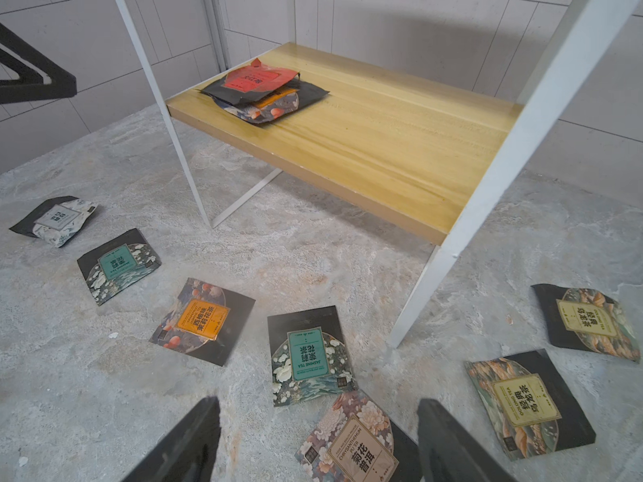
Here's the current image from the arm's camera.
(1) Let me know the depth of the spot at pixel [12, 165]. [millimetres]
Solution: 521mm
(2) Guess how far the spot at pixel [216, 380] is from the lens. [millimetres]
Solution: 265mm
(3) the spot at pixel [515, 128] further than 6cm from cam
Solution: yes
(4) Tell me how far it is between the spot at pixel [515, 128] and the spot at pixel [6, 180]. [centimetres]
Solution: 72.1cm
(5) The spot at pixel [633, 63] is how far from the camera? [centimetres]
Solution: 37.6cm
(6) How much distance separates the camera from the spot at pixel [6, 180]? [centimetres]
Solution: 46.5cm
